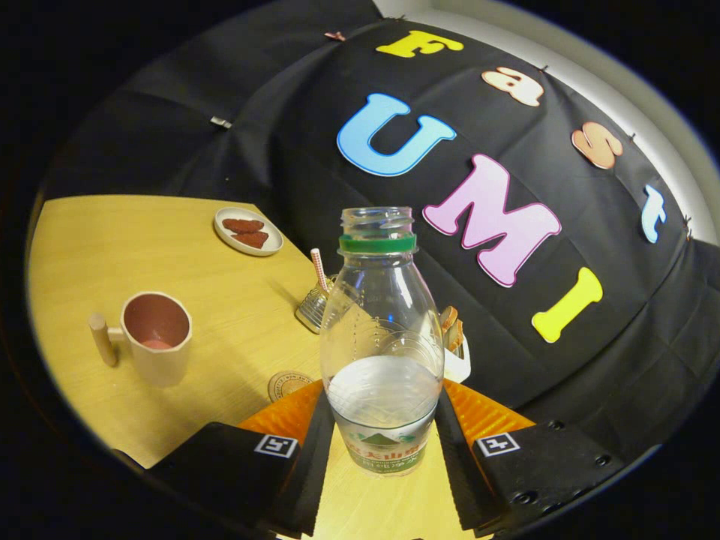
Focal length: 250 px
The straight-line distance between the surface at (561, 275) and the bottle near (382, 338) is 760 millimetres.
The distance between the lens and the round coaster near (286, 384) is 309 millimetres.
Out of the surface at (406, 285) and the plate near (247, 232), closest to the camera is the surface at (406, 285).
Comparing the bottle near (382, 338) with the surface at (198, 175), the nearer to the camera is the bottle near (382, 338).
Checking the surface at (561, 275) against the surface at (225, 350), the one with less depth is the surface at (225, 350).
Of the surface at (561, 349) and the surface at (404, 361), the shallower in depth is the surface at (404, 361).
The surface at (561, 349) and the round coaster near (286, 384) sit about 842 millimetres from each other.
